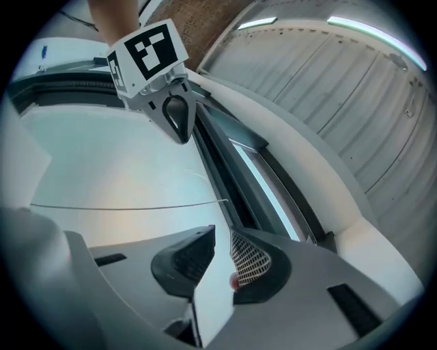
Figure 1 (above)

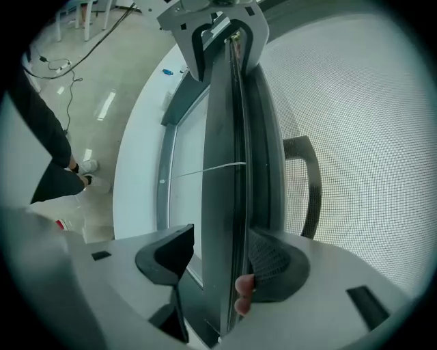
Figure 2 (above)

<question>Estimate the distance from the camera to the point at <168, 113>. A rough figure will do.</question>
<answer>55 cm</answer>
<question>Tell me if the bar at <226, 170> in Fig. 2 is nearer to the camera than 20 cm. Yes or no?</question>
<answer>yes</answer>
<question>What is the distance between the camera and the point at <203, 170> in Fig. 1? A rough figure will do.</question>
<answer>30 cm</answer>
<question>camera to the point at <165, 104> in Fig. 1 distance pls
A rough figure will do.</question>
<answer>11 cm</answer>
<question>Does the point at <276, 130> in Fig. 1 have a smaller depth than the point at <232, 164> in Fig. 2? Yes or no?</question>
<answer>no</answer>
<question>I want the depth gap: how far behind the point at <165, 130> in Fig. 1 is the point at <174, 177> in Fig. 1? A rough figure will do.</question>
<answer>11 cm</answer>
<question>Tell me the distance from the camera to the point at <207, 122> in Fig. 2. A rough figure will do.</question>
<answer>15 cm</answer>
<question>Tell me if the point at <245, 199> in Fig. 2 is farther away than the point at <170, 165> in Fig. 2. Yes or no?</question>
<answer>no</answer>
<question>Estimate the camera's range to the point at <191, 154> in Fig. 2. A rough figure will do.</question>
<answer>50 cm</answer>
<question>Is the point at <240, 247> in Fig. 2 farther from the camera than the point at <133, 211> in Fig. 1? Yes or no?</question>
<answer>no</answer>
